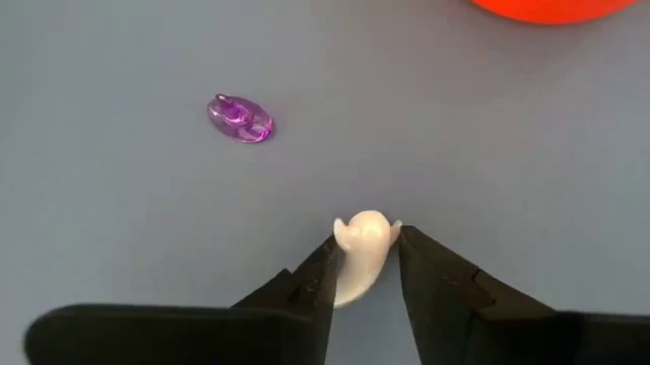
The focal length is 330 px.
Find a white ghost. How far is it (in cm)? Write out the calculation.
Position in the image: (363, 251)
Edge pixels: (367, 211), (368, 289)
Apparent size = sqrt((368 - 367)**2 + (289 - 211)**2) = 78 px
Actual size ~ 2.4 cm
Distance = focal length * actual size / apparent size = 330 * 2.4 / 78 = 10.2 cm
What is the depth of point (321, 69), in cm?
11.5
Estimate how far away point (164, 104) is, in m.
0.115
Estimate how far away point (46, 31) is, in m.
0.120
